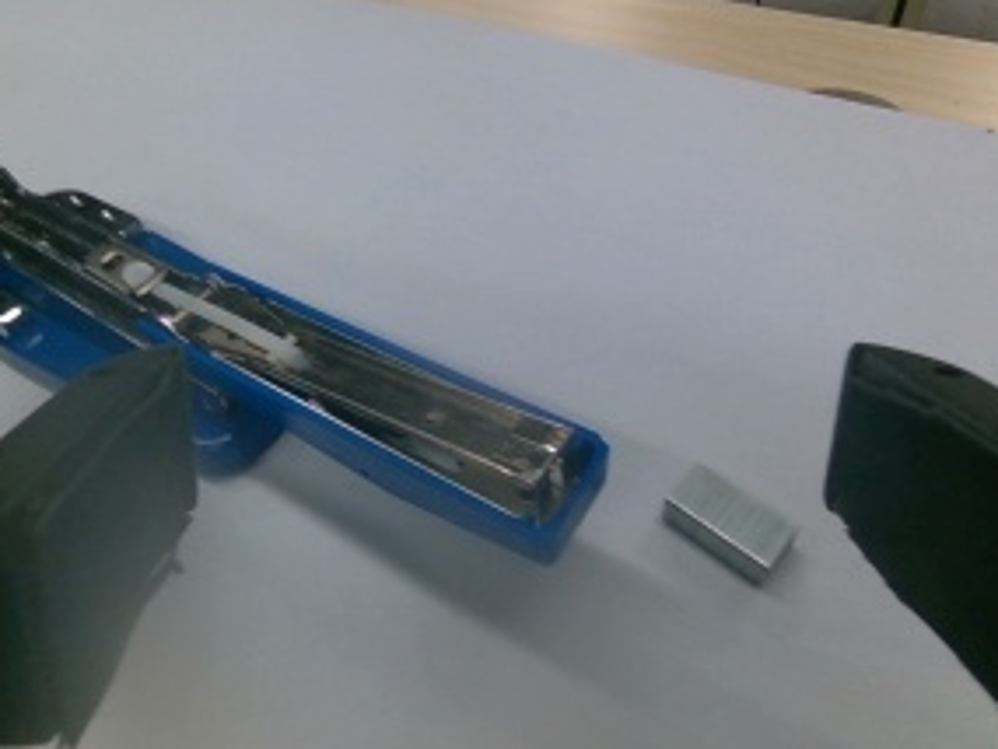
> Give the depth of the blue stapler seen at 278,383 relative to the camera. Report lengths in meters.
0.164 meters from the camera.
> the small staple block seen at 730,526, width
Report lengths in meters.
Around 0.014 meters across.
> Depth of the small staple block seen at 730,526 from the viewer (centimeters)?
15.6 centimeters or so.
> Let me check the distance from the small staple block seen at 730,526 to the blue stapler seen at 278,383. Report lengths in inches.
It comes to 3.9 inches.
